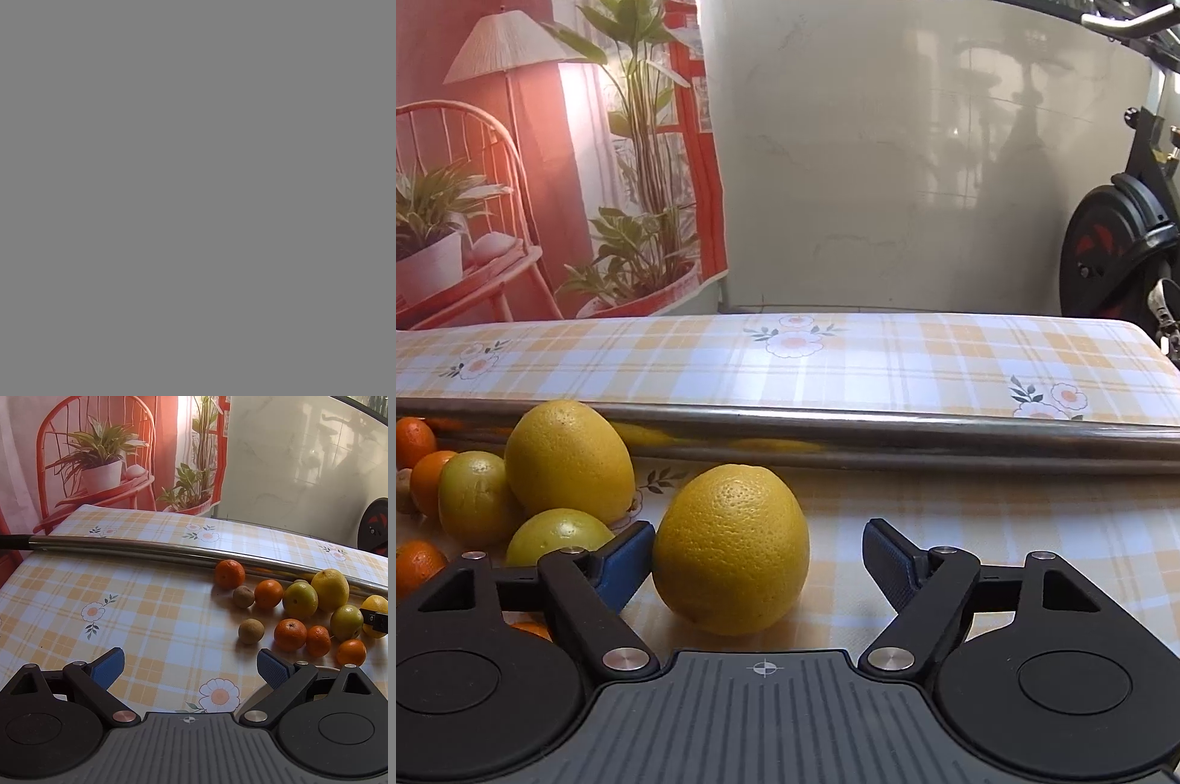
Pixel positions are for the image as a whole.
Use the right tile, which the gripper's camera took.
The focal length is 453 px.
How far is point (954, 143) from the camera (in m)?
0.939
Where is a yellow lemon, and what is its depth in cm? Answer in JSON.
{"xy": [731, 549], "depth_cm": 11.3}
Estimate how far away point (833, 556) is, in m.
0.177
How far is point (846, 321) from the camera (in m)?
0.326
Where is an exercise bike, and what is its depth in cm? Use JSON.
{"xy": [1124, 247], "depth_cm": 65.9}
